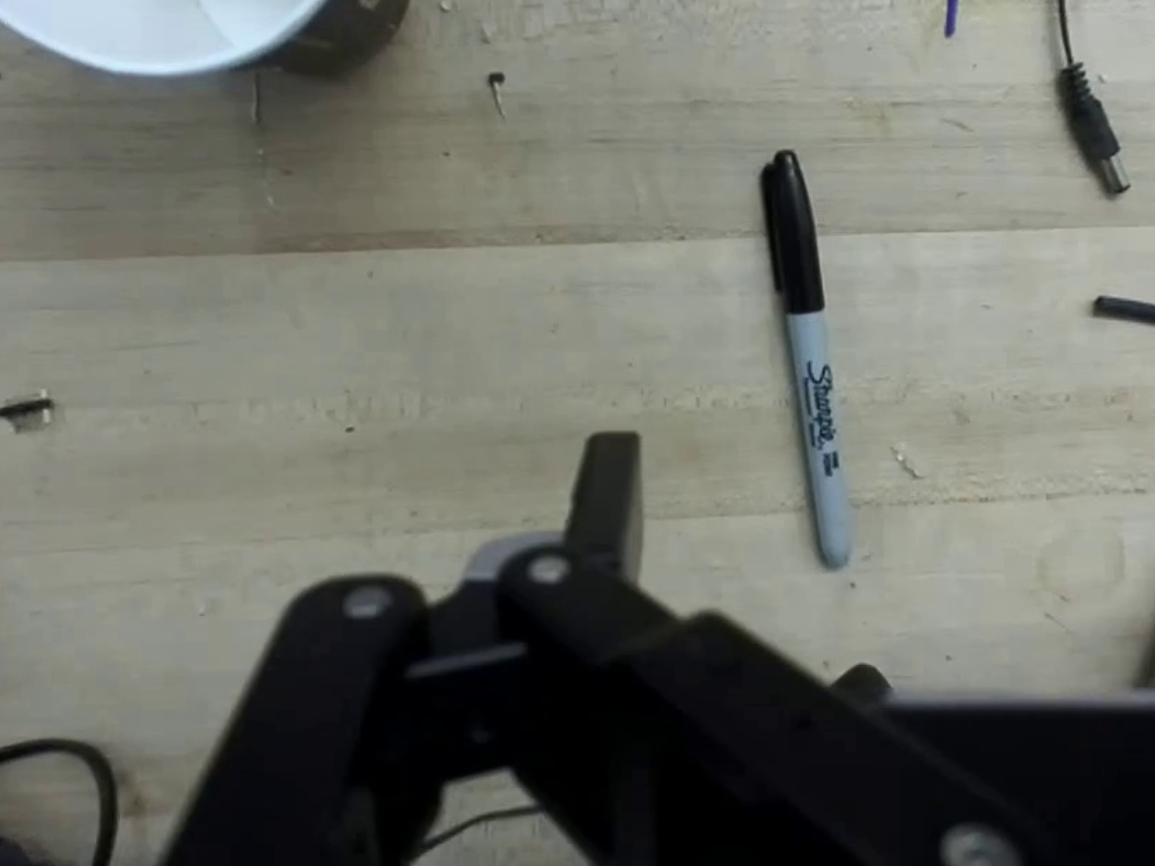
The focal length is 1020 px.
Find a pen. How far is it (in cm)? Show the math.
Location: (812, 391)
Opposite edges: (779, 151), (839, 569)
Size in pixels = sqrt((839 - 779)^2 + (569 - 151)^2) = 422 px
True size ≈ 13.8 cm
Depth = focal length * true size / size in pixels = 1020 * 13.8 / 422 = 33.4 cm
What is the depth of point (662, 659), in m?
0.09
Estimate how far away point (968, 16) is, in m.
0.32
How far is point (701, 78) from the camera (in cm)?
32.0
